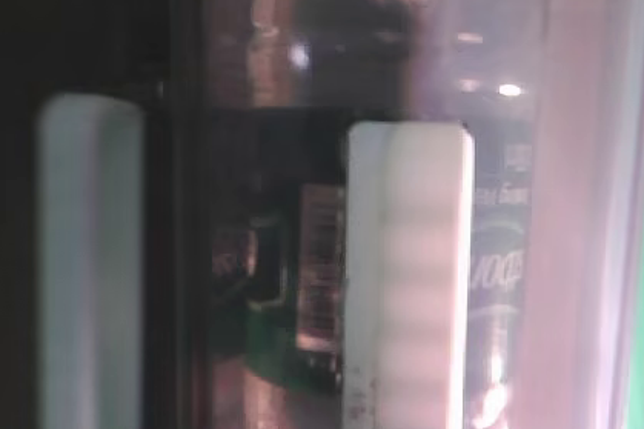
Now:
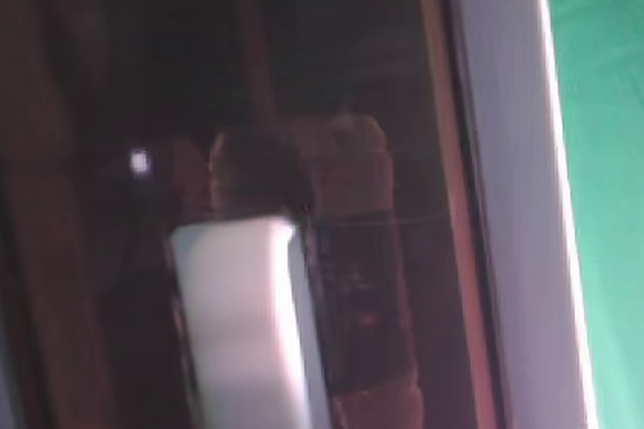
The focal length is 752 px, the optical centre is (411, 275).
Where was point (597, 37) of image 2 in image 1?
out of view
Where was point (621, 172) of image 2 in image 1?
out of view
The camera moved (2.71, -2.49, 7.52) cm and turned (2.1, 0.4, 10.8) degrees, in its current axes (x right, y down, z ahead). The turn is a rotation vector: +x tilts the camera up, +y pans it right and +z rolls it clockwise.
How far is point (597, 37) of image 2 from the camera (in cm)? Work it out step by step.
Match in image 1: out of view, so can't triangulate
Depth by eye ≈ 34.8 cm
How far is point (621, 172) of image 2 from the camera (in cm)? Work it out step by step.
Match in image 1: out of view, so can't triangulate
Depth by eye ≈ 35.0 cm
